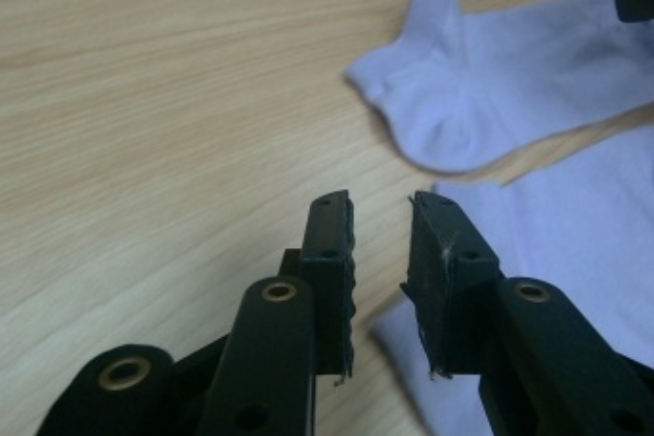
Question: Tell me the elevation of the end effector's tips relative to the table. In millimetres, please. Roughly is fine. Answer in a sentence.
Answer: To bring its tips level with the table, the hand must descend 30 mm.

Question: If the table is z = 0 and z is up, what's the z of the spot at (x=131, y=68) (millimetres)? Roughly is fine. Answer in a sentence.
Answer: Measured up from the table, the spot at (x=131, y=68) is at 0 mm.

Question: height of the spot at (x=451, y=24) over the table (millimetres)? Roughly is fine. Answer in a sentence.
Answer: Measured up from the table, the spot at (x=451, y=24) is at 16 mm.

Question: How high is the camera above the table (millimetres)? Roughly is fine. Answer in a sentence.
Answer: The camera is 130 mm above the table.

